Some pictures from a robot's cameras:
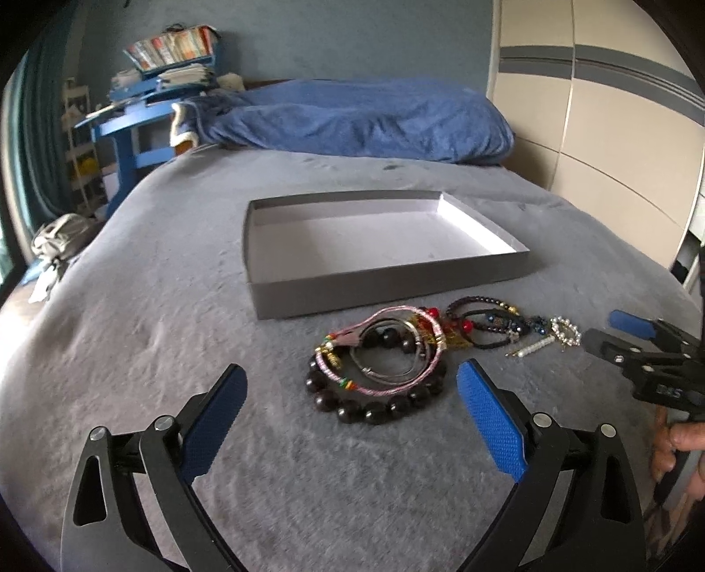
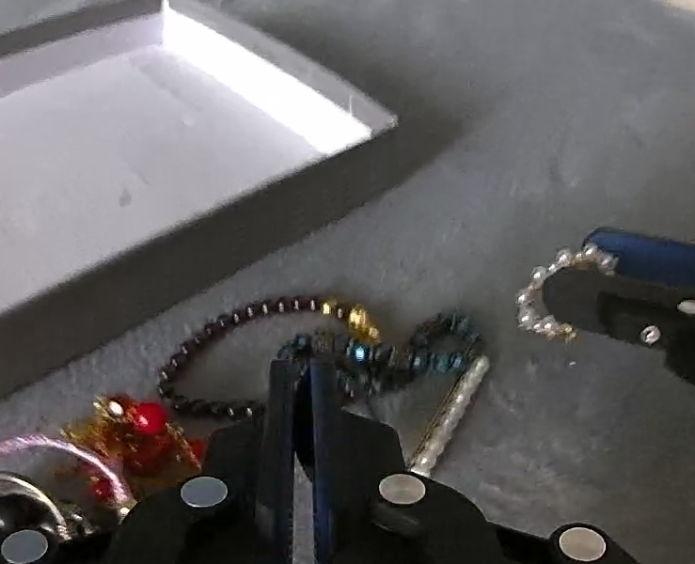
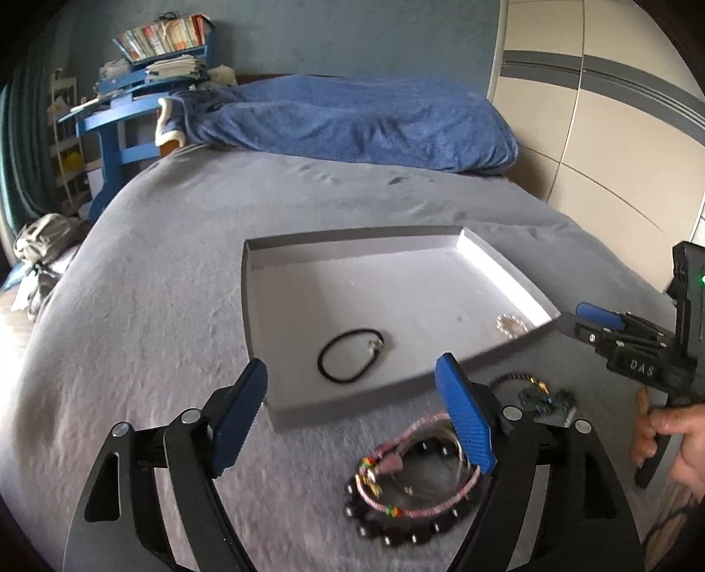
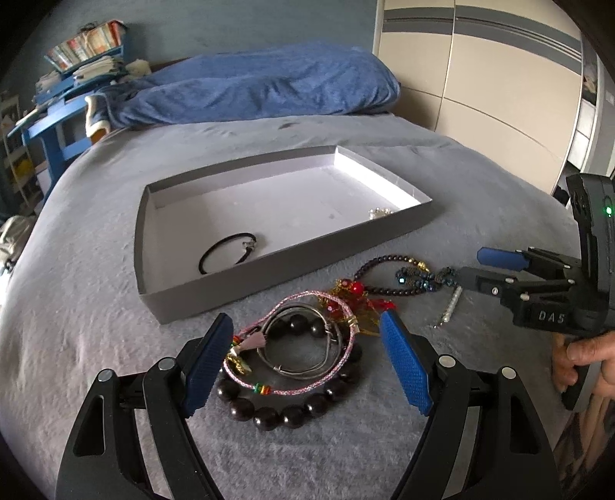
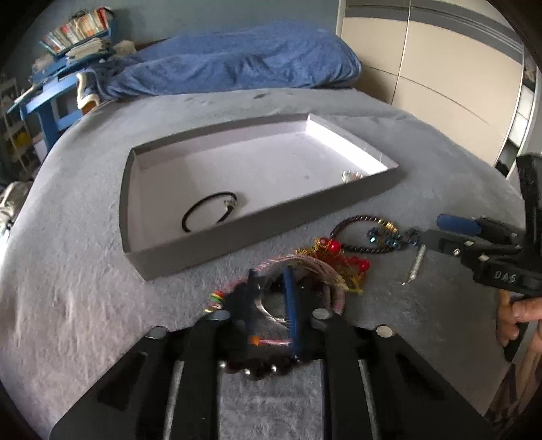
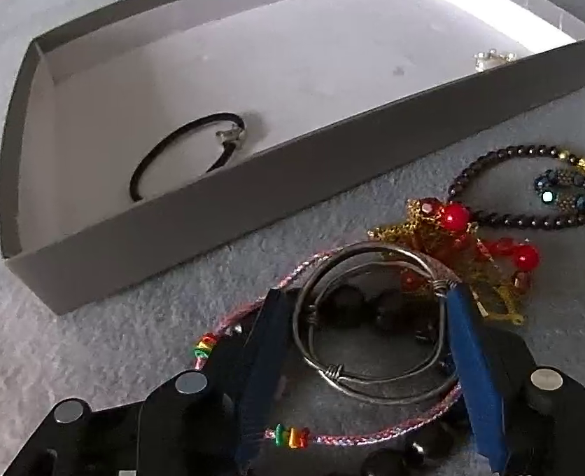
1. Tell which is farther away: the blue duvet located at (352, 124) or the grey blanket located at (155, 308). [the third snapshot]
Comparing the grey blanket located at (155, 308) and the blue duvet located at (352, 124), the more distant object is the blue duvet.
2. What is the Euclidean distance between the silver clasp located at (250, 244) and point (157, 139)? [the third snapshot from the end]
The distance of the silver clasp located at (250, 244) from point (157, 139) is about 0.609 metres.
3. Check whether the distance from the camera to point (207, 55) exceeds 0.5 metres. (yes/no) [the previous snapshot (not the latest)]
Yes
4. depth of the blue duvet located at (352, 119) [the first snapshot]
The estimated depth of the blue duvet located at (352, 119) from the camera is 0.861 metres.
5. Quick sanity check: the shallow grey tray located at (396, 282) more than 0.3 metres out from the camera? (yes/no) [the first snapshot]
No
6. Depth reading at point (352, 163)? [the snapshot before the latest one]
The distance from the camera to point (352, 163) is 0.274 metres.
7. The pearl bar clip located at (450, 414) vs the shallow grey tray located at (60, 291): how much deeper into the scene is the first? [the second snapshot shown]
The additional distance from the camera to the pearl bar clip located at (450, 414), beyond the shallow grey tray located at (60, 291), is 0.032 metres.
